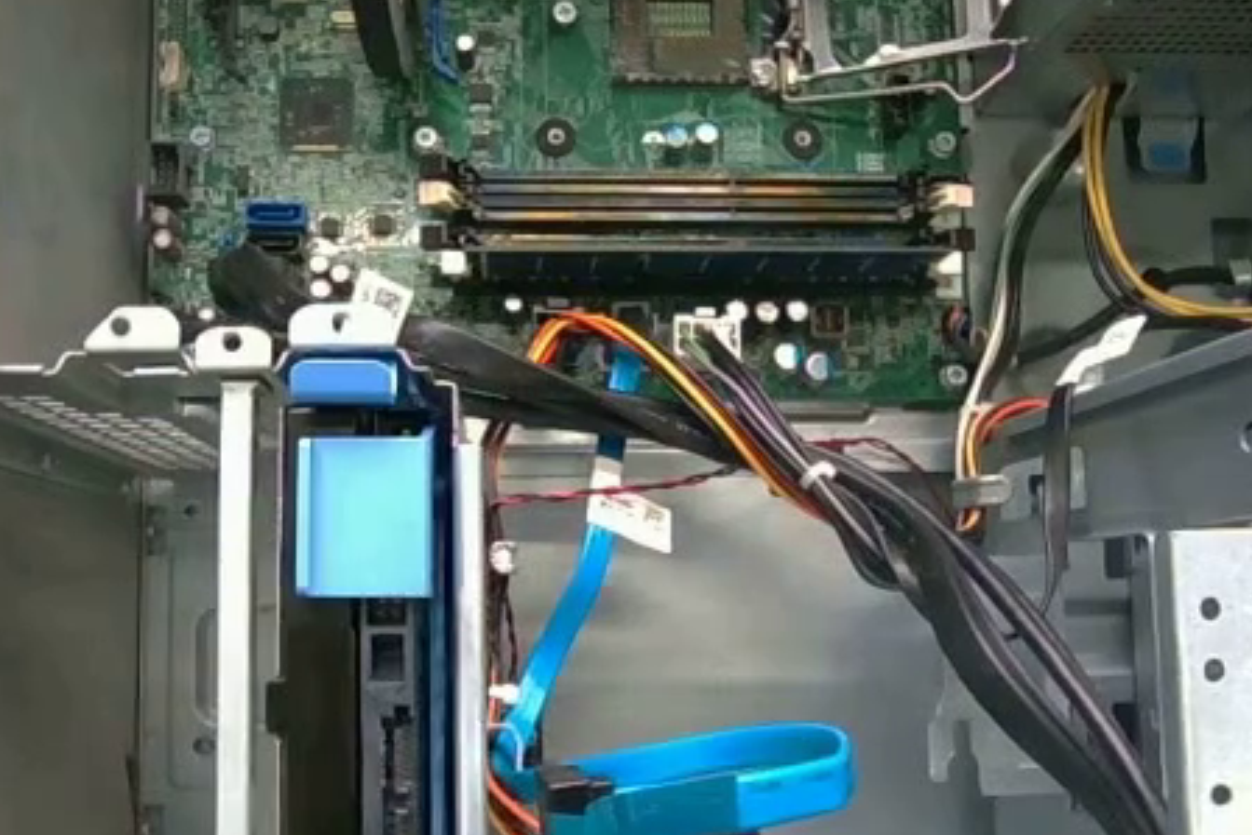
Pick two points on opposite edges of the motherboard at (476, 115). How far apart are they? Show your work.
True size: about 24.2 cm
Edge pixels: (155, 115), (959, 115)
Size in pixels = 959 - 155 = 804 px
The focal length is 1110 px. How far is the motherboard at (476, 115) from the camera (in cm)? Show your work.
Depth = focal length * true size / size in pixels = 1110 * 24.2 / 804 = 33.4 cm
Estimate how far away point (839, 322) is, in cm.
32.6
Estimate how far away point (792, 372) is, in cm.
32.7
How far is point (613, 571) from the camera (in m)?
0.34
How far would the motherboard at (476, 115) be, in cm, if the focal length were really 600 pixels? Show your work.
Depth = focal length * true size / size in pixels = 600 * 24.2 / 804 = 18.1 cm
